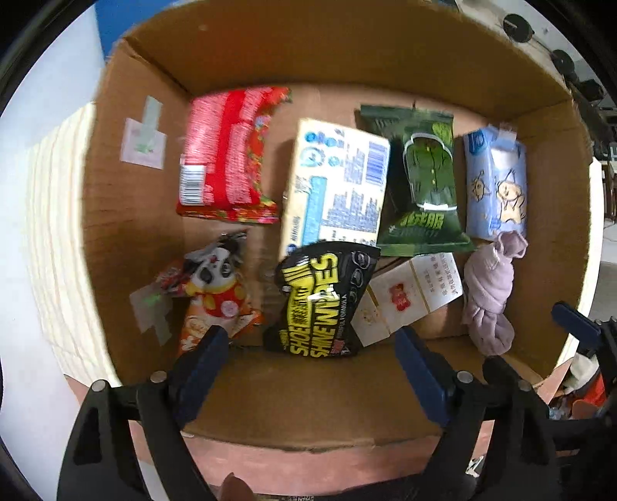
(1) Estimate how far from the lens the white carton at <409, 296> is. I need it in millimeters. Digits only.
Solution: 186
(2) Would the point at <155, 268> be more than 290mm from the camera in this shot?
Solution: no
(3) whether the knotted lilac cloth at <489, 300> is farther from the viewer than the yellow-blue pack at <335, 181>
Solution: yes
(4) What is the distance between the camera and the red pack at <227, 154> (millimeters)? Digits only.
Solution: 138
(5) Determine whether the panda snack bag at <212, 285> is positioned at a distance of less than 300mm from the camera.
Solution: yes
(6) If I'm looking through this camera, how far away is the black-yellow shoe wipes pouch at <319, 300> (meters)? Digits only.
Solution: 0.139
